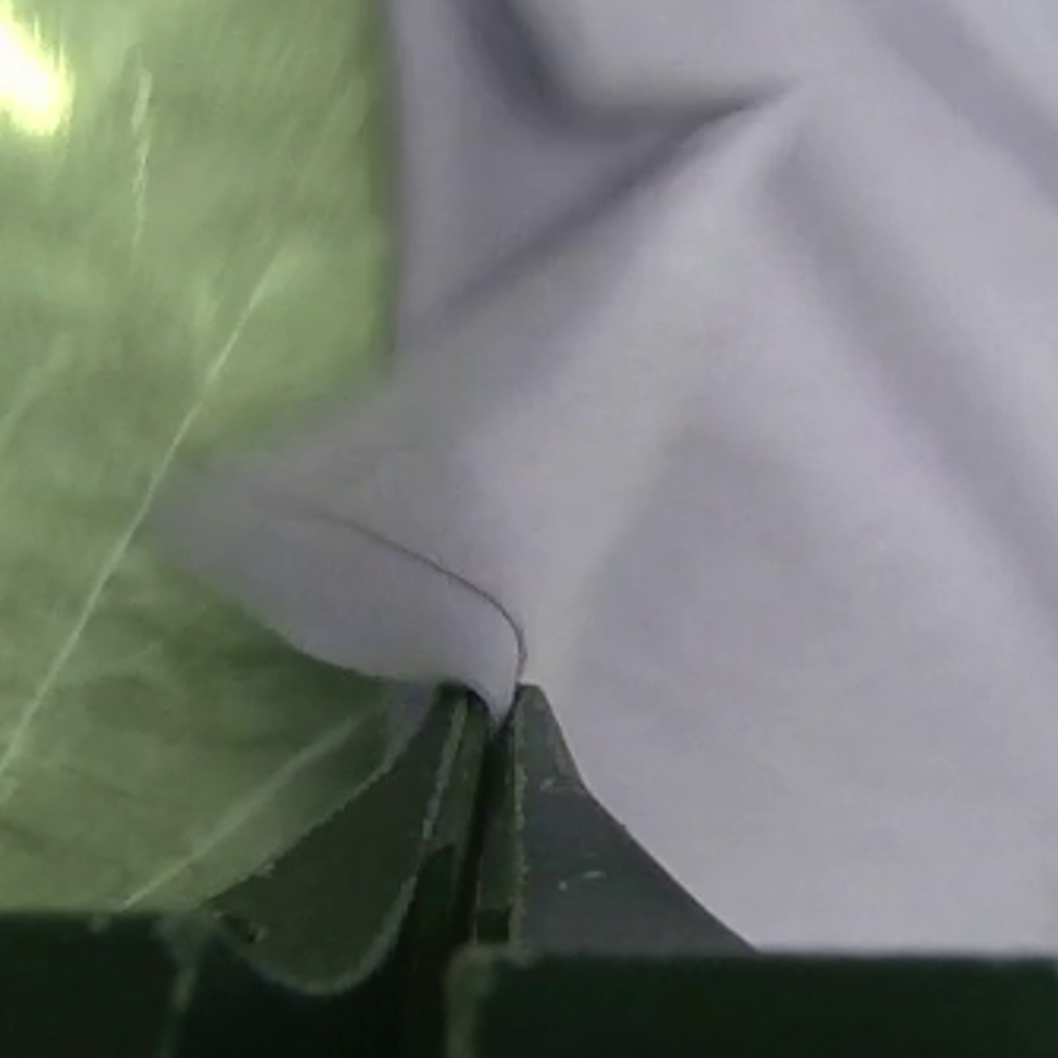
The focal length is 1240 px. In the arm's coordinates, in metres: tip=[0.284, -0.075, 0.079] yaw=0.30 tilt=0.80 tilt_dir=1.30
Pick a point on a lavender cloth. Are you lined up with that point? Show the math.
Lavender cloth: pixel (971, 396)
Spot straight below the gripper: (327, 586)
Error right in the image ≈ 0.139 m
Error up in the image ≈ 0.025 m
Image right, in the arm's axes = (cos(yaw), sin(yaw)) = (cos(0.30), sin(0.30)) = (0.955, 0.296)
Image up, in the arm's axes = (-sin(yaw), cos(yaw)) = (-0.296, 0.955)
Move = error right · image right + error up · image up = 0.139 · (0.955, 0.296) + 0.025 · (-0.296, 0.955) = (0.125, 0.065) m
Target = tip + move = (0.284, -0.075) + (0.125, 0.065) = (0.409, -0.010) m
Length of the move = √(0.125² + 0.065²) = 0.141 m
Lined up (within 0.02 m)? 0.141 ≥ 0.02, so no
